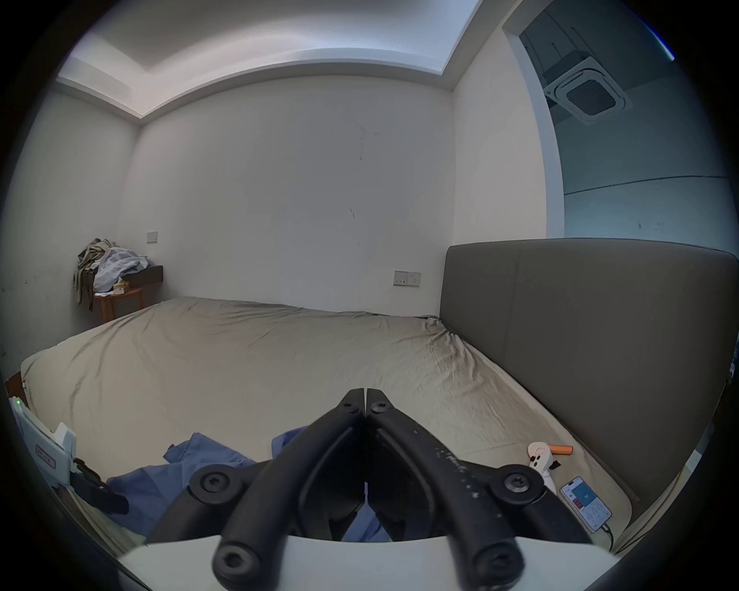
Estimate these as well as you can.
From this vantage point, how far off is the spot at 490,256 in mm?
840 mm
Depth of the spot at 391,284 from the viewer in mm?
1429 mm
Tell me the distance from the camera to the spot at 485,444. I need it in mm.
376 mm
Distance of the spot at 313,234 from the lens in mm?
1351 mm
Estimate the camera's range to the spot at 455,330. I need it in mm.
1160 mm
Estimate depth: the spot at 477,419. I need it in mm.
470 mm
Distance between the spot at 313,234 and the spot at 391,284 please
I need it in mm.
604 mm
